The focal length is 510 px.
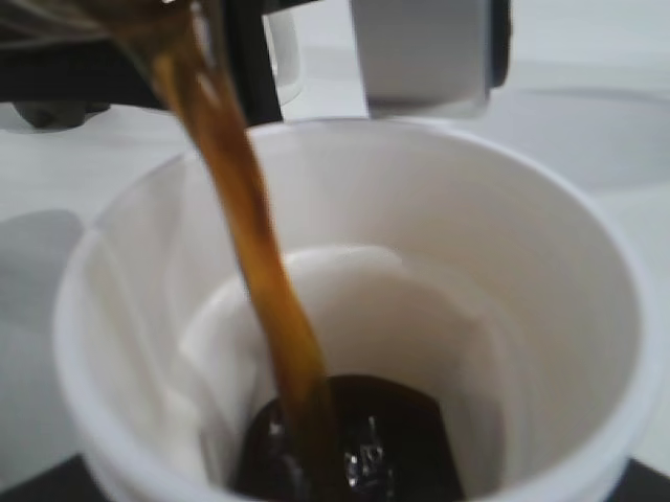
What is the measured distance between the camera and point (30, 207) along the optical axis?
0.862 feet

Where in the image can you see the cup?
[523,272]

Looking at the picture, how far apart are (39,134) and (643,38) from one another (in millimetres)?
413

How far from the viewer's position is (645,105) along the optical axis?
0.299 meters

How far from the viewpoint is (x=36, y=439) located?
6.32 inches

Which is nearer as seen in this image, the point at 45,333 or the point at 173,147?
the point at 45,333

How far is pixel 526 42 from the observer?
1.236ft

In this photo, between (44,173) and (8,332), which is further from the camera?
(44,173)

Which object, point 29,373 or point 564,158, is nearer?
point 29,373

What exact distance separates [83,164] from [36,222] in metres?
0.052

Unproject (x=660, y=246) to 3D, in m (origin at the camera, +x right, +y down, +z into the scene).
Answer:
(0.134, 0.005, 0.214)

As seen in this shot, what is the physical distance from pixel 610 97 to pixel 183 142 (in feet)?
0.839

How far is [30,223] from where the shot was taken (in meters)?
0.253

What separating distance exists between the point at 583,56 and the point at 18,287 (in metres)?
0.360

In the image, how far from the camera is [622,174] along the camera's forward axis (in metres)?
0.253

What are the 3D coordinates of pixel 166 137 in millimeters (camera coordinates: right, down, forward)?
(-102, -59, 315)

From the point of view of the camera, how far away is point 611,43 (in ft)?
1.201

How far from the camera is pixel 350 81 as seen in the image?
35.3cm
